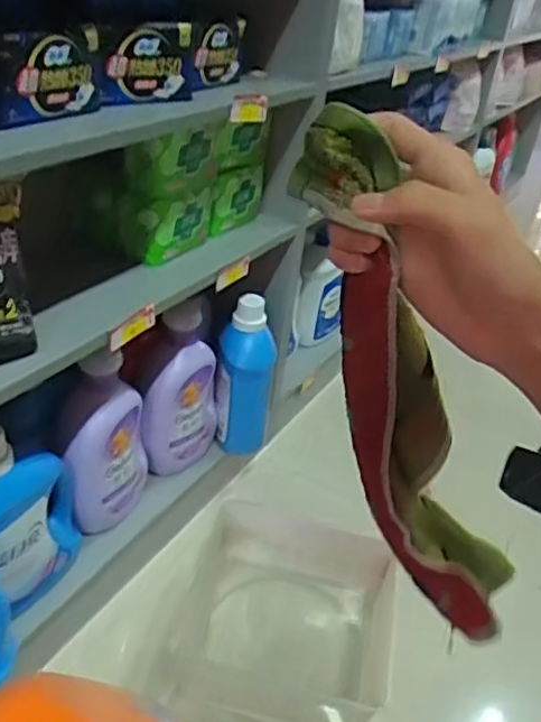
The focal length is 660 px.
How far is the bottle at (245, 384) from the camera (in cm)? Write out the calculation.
Edge pixels: (249, 292), (239, 455)
Physical span ~ 29.9 cm
Apparent span = sqrt((249 - 239)**2 + (455 - 292)**2) = 163 px
Depth = focal length * physical span / apparent span = 660 * 29.9 / 163 = 121.1 cm
